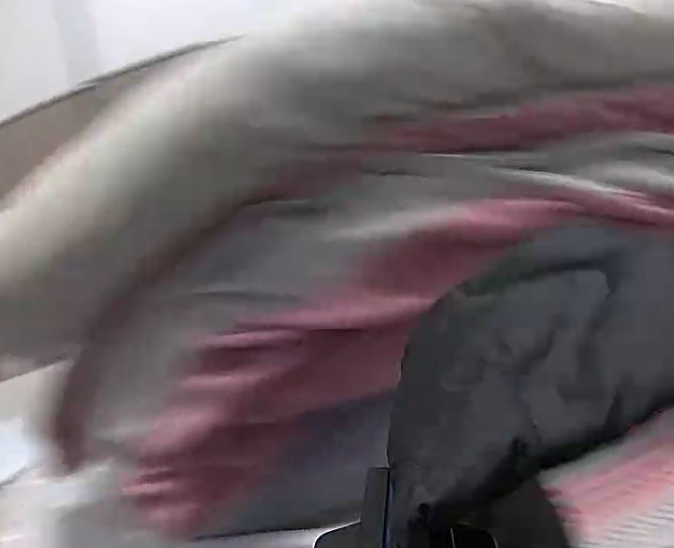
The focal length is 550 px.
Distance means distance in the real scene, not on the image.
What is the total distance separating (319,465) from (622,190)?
0.338 meters

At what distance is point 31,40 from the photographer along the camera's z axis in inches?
58.30

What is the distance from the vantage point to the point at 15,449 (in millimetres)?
784

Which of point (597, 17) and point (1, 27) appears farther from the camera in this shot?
point (1, 27)

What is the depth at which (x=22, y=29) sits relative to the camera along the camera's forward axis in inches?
57.56

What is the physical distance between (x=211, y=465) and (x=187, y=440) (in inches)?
1.29

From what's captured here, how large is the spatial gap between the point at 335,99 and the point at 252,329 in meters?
0.183

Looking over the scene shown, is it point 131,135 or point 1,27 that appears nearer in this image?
point 131,135

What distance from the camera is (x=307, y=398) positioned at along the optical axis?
43.3 centimetres

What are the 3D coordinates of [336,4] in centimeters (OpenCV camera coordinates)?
(-0.6, -20.4, 38.4)

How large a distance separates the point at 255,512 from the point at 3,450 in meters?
0.607

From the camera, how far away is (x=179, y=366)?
17.14 inches

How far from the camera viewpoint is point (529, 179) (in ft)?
1.289

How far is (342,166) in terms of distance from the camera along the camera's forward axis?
0.415m

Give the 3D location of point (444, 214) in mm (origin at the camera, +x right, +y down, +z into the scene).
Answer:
(76, -43, 393)

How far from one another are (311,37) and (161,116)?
0.123 m

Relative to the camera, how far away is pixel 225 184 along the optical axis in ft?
1.319

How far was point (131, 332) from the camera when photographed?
0.455 meters

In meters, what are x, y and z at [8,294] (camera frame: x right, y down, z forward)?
(-0.275, 0.010, 0.404)

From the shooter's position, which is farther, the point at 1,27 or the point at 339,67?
the point at 1,27

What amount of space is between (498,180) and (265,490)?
32.0 centimetres
